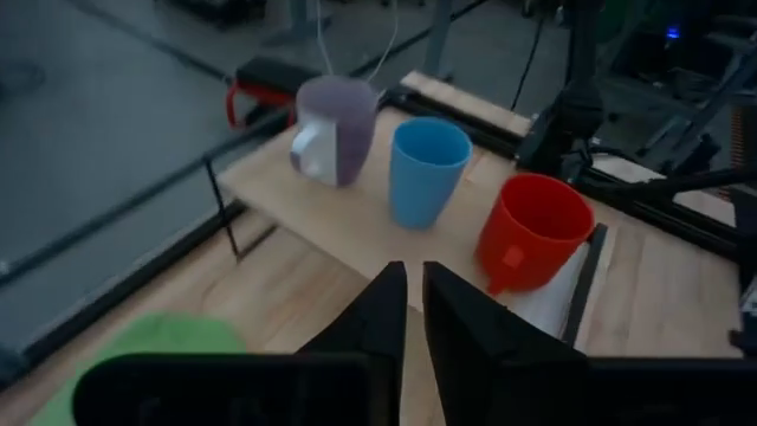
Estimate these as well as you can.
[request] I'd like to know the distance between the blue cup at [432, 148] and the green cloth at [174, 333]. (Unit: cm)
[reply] 36.5cm
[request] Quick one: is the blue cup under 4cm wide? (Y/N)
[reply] N
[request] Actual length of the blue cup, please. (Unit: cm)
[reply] 11.6cm
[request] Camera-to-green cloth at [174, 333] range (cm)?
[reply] 44.7cm
